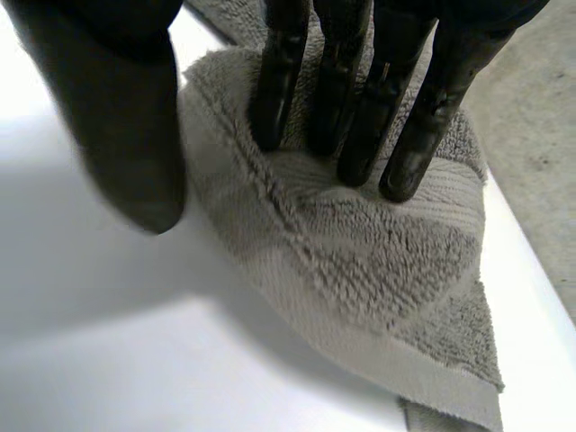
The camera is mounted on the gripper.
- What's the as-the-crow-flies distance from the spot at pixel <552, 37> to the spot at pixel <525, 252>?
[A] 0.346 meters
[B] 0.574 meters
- [A] 0.346 meters
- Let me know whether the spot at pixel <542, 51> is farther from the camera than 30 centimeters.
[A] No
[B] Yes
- [B] Yes
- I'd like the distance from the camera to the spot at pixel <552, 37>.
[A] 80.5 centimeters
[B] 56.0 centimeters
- [B] 56.0 centimeters
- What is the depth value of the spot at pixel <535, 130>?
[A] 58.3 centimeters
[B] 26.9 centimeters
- [A] 58.3 centimeters
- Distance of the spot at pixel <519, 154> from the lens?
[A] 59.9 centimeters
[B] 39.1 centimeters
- [A] 59.9 centimeters
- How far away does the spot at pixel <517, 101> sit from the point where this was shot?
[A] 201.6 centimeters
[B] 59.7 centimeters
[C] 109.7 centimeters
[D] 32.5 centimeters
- [B] 59.7 centimeters
